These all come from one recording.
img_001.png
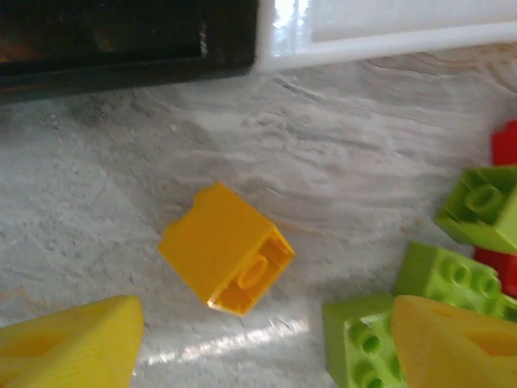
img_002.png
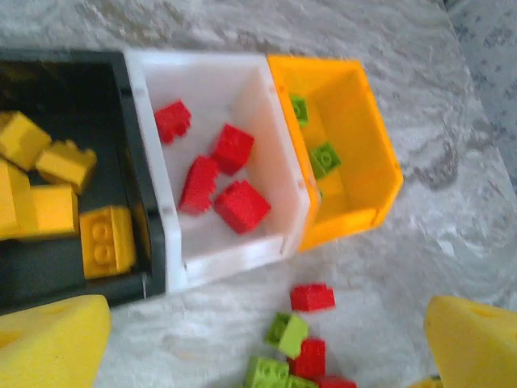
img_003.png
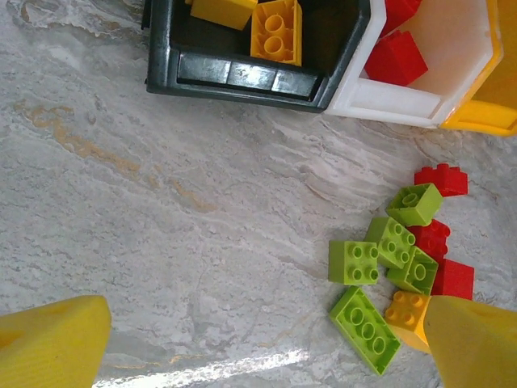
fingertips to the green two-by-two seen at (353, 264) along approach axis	4.7 inches
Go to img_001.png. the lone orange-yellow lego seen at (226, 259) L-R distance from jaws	0.5 inches left
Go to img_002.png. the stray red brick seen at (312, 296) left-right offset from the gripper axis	1.7 inches right
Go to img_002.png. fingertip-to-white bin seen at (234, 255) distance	6.8 inches
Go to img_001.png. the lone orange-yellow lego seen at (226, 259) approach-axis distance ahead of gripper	0.4 inches
